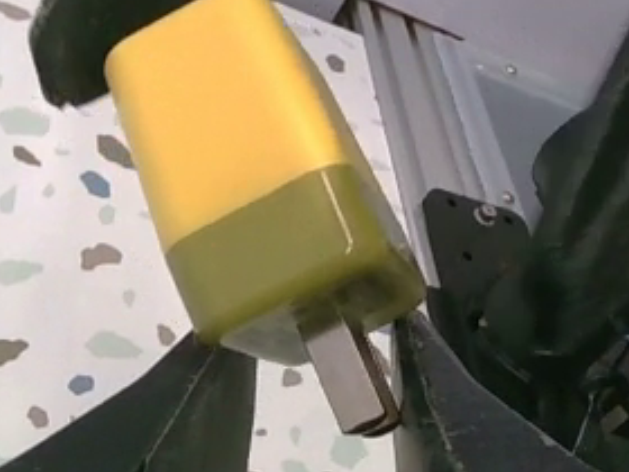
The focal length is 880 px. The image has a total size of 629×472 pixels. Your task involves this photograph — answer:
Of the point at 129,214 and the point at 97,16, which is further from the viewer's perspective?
the point at 129,214

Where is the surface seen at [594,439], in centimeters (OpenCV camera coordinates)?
(13.5, 9.8, 42.1)

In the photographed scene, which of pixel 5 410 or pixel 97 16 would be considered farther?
pixel 5 410

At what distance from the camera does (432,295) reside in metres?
0.45

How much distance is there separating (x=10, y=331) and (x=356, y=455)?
14.3cm

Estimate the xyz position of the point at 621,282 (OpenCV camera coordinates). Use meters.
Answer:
(0.030, 0.004, 0.084)

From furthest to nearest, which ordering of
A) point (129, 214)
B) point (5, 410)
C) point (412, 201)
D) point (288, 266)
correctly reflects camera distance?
point (412, 201) > point (129, 214) > point (5, 410) > point (288, 266)

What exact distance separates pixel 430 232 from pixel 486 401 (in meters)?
0.37

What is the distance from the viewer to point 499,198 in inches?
21.26

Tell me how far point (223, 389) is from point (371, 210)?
29 mm

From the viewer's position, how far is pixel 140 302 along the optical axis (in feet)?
1.19

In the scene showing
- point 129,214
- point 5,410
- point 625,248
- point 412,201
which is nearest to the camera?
point 625,248

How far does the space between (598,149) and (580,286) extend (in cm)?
1.3

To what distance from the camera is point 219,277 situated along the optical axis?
0.354 ft

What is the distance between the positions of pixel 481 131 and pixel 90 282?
317 mm

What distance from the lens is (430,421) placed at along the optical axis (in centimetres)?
9.5

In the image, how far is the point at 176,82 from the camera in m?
0.12

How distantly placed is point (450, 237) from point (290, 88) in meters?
0.37

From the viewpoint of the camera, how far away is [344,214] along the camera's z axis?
0.10m

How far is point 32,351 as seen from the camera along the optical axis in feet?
1.06

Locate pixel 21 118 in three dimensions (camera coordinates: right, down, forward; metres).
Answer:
(-0.131, -0.053, 0.397)

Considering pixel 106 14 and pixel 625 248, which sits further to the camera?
pixel 106 14

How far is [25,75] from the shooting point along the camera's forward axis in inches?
16.36
